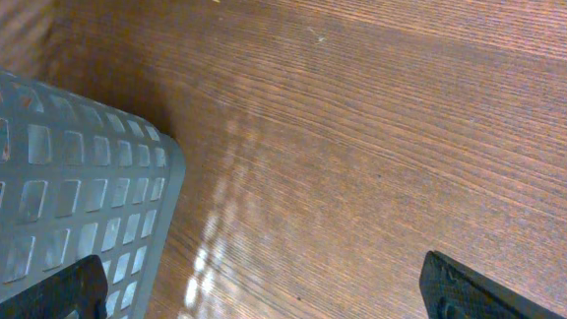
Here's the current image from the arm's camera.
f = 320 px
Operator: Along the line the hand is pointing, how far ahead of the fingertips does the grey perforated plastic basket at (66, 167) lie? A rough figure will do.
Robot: Roughly 10 cm.
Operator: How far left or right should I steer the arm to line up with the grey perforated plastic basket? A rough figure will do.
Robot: Left by 12 cm.
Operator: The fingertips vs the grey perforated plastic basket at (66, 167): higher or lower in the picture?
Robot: Lower.
